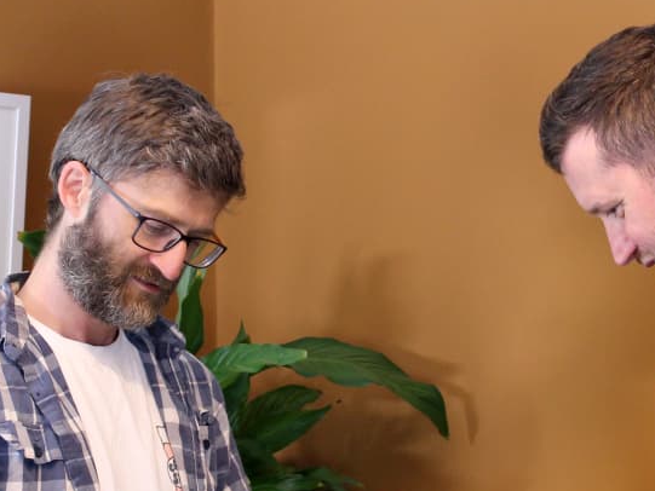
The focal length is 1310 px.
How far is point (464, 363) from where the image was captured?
109 inches

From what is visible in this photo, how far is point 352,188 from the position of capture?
3.02 meters

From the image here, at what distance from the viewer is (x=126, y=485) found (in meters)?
1.88

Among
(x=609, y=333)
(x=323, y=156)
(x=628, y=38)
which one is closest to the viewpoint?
(x=628, y=38)

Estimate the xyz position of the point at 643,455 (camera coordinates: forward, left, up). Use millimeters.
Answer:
(2493, -603, -401)

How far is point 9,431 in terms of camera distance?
1.77 meters

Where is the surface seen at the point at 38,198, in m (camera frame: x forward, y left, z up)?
(3.01, 0.66, 0.11)

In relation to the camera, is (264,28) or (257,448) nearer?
(257,448)

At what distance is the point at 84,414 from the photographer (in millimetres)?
1900

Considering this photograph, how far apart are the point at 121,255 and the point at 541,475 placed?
112 cm

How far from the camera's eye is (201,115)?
1998 mm

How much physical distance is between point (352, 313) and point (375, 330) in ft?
0.27

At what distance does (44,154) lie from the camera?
303 cm

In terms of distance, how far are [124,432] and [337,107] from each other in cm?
131

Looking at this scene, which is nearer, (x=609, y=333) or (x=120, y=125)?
(x=120, y=125)

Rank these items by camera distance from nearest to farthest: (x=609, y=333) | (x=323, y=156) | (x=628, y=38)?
(x=628, y=38) < (x=609, y=333) < (x=323, y=156)

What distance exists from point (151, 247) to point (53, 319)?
0.61 feet

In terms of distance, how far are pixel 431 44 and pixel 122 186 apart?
1142 millimetres

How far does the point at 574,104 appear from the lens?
1922 millimetres

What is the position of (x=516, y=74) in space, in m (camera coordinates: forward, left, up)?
(2.76, -0.40, 0.36)

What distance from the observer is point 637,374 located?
251 cm

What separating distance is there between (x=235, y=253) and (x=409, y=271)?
542 millimetres

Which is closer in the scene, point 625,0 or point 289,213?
point 625,0
